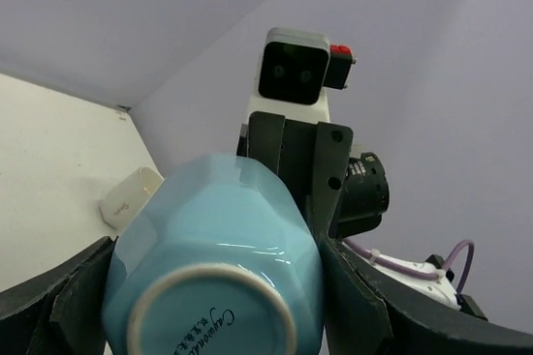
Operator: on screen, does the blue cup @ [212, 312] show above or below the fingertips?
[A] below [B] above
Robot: A
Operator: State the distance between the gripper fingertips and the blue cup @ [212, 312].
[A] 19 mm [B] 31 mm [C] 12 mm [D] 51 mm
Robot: D
